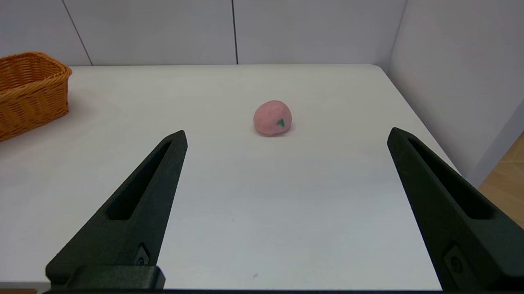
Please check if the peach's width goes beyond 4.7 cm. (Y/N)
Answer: Y.
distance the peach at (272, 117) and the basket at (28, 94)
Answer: 39.7 cm.
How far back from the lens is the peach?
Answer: 40.9 cm.
